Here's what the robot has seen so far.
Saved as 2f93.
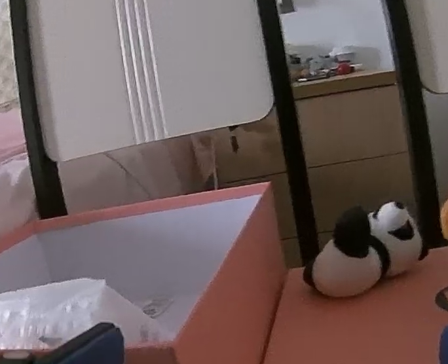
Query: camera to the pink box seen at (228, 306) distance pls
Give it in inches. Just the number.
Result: 10.7
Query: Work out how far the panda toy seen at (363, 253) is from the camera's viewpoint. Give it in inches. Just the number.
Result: 14.0
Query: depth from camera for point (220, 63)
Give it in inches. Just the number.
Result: 20.9
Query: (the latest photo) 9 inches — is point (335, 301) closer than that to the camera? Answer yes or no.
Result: No.
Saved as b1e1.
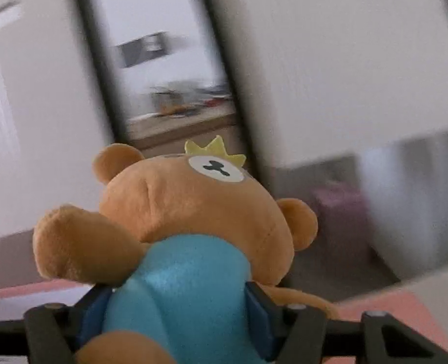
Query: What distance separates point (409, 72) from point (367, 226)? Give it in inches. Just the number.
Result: 29.8
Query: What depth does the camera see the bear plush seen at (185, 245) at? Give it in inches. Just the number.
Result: 5.2
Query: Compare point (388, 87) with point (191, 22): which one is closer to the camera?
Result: point (388, 87)
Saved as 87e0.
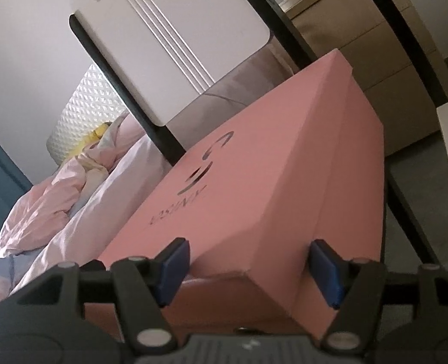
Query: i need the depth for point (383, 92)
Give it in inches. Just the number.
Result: 32.0
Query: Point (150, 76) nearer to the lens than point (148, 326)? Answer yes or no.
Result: No.
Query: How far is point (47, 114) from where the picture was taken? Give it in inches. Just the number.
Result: 82.2
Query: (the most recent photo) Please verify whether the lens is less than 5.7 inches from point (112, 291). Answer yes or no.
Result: Yes.
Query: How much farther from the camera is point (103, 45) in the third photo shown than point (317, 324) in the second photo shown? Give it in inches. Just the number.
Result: 17.8
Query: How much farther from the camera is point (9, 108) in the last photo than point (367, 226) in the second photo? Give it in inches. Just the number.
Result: 47.7
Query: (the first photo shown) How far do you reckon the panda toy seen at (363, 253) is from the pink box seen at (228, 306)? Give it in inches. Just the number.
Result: 5.2
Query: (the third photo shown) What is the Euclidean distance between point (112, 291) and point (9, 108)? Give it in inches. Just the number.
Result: 114.7
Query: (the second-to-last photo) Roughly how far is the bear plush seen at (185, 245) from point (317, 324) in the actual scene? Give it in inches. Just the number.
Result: 2.4
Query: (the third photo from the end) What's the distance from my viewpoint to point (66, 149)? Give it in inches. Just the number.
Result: 23.0
